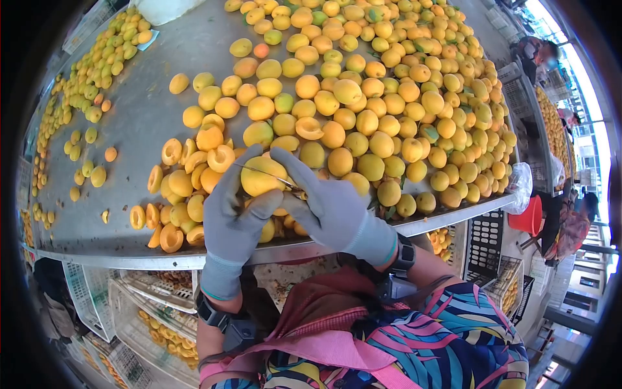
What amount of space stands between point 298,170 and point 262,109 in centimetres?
17.3

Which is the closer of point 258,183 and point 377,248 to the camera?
point 258,183

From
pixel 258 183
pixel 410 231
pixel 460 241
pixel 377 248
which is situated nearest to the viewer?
pixel 258 183

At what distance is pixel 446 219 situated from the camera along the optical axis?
35.1 centimetres

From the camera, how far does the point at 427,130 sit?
0.358 m

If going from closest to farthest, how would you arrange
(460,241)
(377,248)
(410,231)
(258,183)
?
1. (258,183)
2. (377,248)
3. (410,231)
4. (460,241)

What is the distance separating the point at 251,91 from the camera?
0.290 m

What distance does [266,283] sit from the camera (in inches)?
28.31

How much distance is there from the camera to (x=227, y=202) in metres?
0.187

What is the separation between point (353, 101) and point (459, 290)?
0.347 metres

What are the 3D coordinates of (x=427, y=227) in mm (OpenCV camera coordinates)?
(207, 50, 342)

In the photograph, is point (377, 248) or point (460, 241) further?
point (460, 241)

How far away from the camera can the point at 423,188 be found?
397mm

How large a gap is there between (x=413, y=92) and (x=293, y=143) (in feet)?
0.875

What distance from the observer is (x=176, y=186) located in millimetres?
275

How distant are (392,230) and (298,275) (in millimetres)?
581

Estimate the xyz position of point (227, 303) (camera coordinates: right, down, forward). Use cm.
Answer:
(-11.6, 12.7, 20.7)

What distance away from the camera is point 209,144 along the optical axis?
27.7cm

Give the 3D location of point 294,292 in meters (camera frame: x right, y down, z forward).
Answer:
(-0.058, 0.208, 0.421)

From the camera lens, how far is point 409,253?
0.242 metres

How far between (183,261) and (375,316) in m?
0.324

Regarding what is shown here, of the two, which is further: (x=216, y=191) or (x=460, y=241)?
(x=460, y=241)

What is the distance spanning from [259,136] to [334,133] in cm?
12.3
